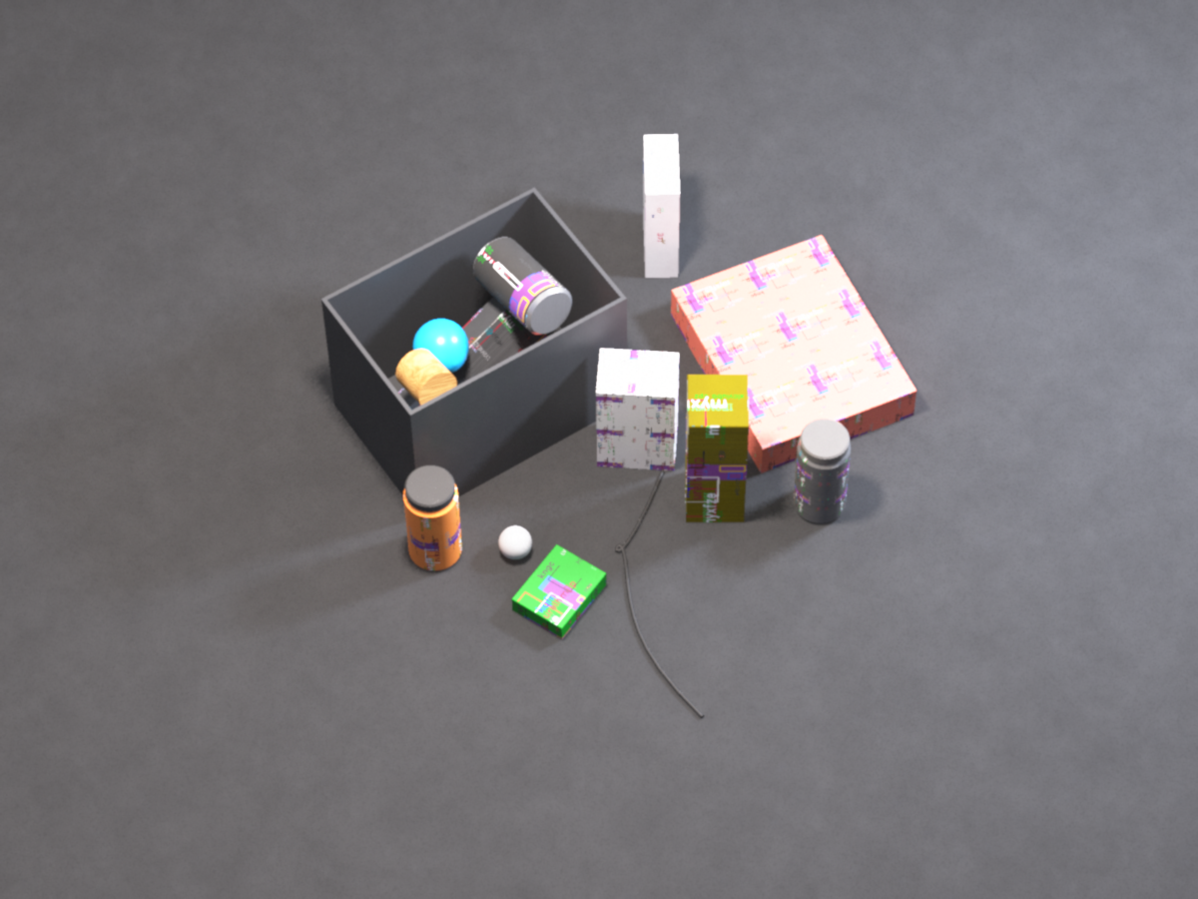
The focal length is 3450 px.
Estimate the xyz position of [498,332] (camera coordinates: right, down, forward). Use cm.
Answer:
(-12.1, -14.1, 416.0)

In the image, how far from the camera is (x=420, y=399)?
13.243ft

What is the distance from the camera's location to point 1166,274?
4355mm

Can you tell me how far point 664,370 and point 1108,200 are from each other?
2.311ft

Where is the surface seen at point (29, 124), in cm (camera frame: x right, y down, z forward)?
(-74.4, -42.4, 450.4)

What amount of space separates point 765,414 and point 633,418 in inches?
6.87

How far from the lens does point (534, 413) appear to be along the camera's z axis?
4.136 m

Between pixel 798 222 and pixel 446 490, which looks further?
pixel 798 222

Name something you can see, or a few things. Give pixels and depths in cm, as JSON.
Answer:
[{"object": "jar", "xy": [432, 517], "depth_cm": 401.5}, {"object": "can", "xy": [522, 286], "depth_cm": 407.8}]

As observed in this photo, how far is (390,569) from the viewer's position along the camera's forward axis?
13.514 feet

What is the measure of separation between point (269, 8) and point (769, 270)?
81.3cm

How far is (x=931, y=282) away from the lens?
4.351 meters

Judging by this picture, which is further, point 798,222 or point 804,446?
point 798,222

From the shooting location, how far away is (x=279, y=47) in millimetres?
4574

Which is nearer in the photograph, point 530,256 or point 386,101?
point 530,256

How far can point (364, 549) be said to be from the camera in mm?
4135

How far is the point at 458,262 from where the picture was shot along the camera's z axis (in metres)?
4.174

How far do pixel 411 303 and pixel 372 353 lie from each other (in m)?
0.083
